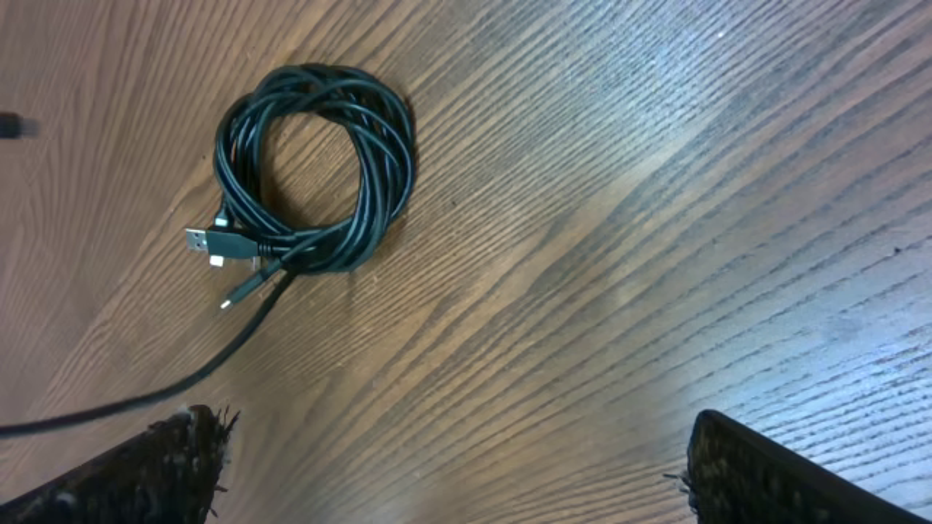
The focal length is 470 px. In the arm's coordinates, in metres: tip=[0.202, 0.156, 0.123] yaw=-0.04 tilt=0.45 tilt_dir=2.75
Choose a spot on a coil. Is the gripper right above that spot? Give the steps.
Coil: pixel (313, 168)
Spot straight below the gripper: (587, 263)
Offset right in the picture ≈ -0.156 m
Offset up in the picture ≈ 0.036 m
Picture right, in the arm's axes = (cos(yaw), sin(yaw)) = (cos(-0.04), sin(-0.04)) = (0.999, -0.040)
Picture up, in the arm's axes = (-sin(yaw), cos(yaw)) = (0.040, 0.999)
Move = offset right × picture right + offset up × picture up = -0.156 × (0.999, -0.040) + 0.036 × (0.040, 0.999) = (-0.154, 0.042) m
New position = tip + move = (0.202, 0.156) + (-0.154, 0.042) = (0.048, 0.198) m
Length of the move = √((-0.154)² + 0.042²) = 0.160 m
Lined up (within 0.02 m)? 0.160 ≥ 0.02, so no
